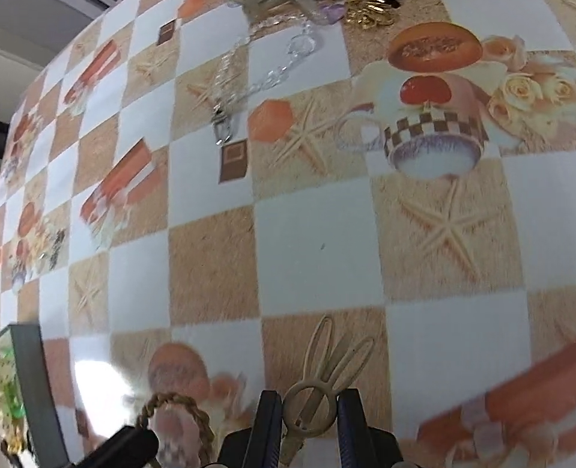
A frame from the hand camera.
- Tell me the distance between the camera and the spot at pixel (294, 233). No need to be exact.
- Looks like 19 cm.
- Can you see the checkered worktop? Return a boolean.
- true
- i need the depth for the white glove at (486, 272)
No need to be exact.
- I can't see the white glove here.
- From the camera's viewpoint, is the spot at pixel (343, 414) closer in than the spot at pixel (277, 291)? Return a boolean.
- true
